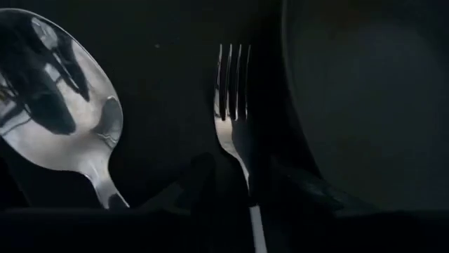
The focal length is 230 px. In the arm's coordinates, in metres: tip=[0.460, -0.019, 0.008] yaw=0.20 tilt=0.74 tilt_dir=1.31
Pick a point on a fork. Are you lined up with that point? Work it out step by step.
Fork: at (229, 102)
Where the gripper would land if lowered vertically: (246, 168)
Error right in the image ≈ -0.010 m
Error up in the image ≈ 0.031 m
Image right, in the arm's axes = (cos(yaw), sin(yaw)) = (cos(0.20), sin(0.20)) = (0.980, 0.199)
Image up, in the arm's axes = (-sin(yaw), cos(yaw)) = (-0.199, 0.980)
Move = error right · image right + error up · image up = -0.010 · (0.980, 0.199) + 0.031 · (-0.199, 0.980) = (-0.016, 0.028) m
Goal = tip + move = (0.460, -0.019) + (-0.016, 0.028) = (0.444, 0.009) m
Distance to move = √((-0.016)² + 0.028²) = 0.032 m
Lined up (within 0.02 m)? 0.032 ≥ 0.02, so no
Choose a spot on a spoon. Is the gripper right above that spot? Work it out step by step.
Spoon: at (61, 114)
Where the gripper would land if lowered vertically: (246, 168)
Error right in the image ≈ -0.080 m
Error up in the image ≈ 0.018 m
Image right, in the arm's axes = (cos(yaw), sin(yaw)) = (cos(0.20), sin(0.20)) = (0.980, 0.199)
Image up, in the arm's axes = (-sin(yaw), cos(yaw)) = (-0.199, 0.980)
Move = error right · image right + error up · image up = -0.080 · (0.980, 0.199) + 0.018 · (-0.199, 0.980) = (-0.082, 0.002) m
Goal = tip + move = (0.460, -0.019) + (-0.082, 0.002) = (0.378, -0.017) m
Distance to move = √((-0.082)² + 0.002²) = 0.082 m
Lined up (within 0.02 m)? 0.082 ≥ 0.02, so no
